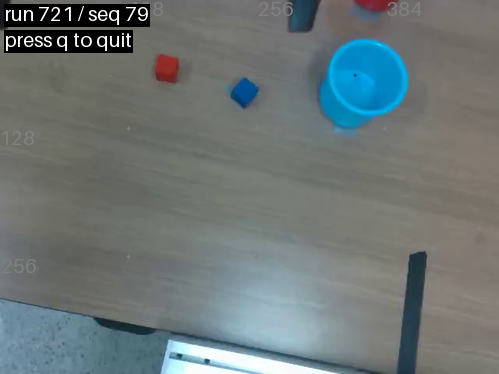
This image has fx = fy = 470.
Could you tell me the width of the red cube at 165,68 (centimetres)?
2.9 cm
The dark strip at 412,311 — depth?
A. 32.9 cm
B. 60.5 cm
B. 60.5 cm
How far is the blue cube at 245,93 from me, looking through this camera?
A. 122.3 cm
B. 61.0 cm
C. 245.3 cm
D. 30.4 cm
B. 61.0 cm
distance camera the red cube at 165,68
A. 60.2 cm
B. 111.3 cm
A. 60.2 cm
